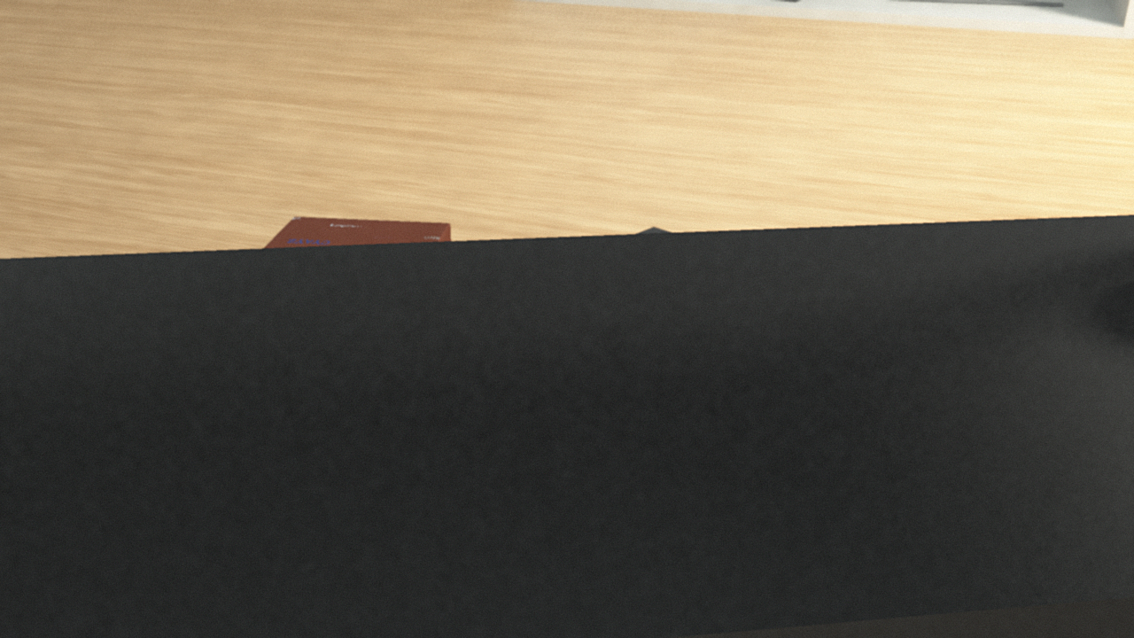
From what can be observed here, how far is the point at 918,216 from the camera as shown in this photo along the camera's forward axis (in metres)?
0.798

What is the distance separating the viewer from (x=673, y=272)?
12.17 inches

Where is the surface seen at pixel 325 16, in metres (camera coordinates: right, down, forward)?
(-0.348, -0.436, 1.573)

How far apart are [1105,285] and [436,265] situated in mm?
187

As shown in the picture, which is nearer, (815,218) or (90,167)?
(815,218)

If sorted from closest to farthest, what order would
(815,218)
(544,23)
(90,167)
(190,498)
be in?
(190,498), (815,218), (90,167), (544,23)

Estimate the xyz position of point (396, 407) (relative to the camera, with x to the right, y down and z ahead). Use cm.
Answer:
(-3.7, 1.9, 23.7)

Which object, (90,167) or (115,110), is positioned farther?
(115,110)

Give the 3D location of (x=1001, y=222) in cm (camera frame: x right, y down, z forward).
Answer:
(14.0, -3.1, 35.0)

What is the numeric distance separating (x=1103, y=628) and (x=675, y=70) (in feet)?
3.692

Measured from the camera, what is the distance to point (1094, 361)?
10.24 inches

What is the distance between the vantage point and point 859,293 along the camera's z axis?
297 millimetres

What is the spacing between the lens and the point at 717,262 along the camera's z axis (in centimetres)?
31.6

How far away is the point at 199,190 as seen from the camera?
83.6 centimetres

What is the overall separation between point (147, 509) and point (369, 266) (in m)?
0.123

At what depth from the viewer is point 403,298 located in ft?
0.954

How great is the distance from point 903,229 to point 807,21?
131.3 cm

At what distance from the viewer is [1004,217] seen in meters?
0.798

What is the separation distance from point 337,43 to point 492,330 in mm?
1196

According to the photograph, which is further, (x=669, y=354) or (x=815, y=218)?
(x=815, y=218)

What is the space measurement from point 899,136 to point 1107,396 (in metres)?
0.802

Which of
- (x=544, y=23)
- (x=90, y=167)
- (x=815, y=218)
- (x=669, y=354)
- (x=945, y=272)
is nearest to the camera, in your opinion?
(x=669, y=354)

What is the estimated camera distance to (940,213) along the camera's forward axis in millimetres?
805
